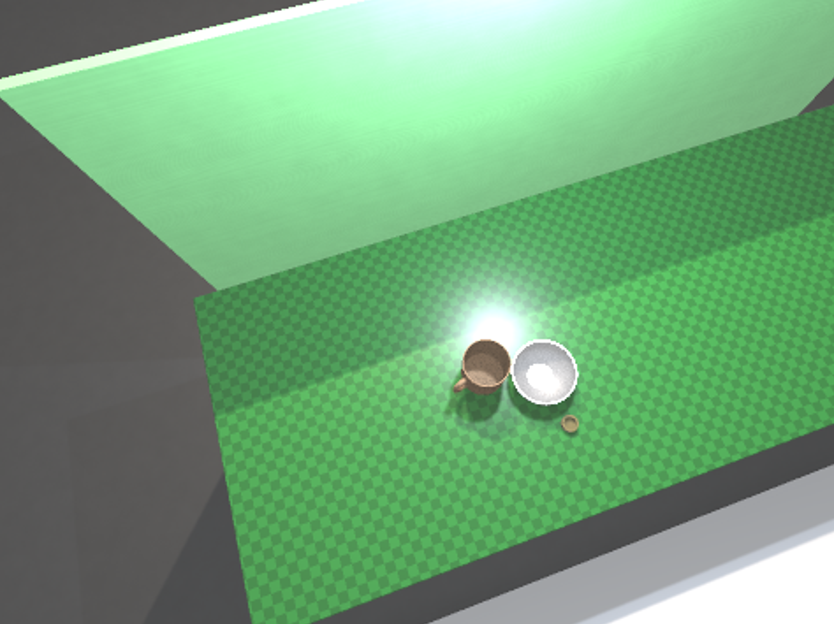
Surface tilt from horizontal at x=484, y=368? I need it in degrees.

0 degrees

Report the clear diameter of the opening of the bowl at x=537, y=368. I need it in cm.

12.1cm

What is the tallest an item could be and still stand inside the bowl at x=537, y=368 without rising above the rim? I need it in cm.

4.4cm

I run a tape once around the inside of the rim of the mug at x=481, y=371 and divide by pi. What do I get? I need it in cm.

8.7cm

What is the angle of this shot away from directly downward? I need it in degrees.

20 degrees

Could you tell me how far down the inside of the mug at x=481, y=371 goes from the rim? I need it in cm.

9.5cm

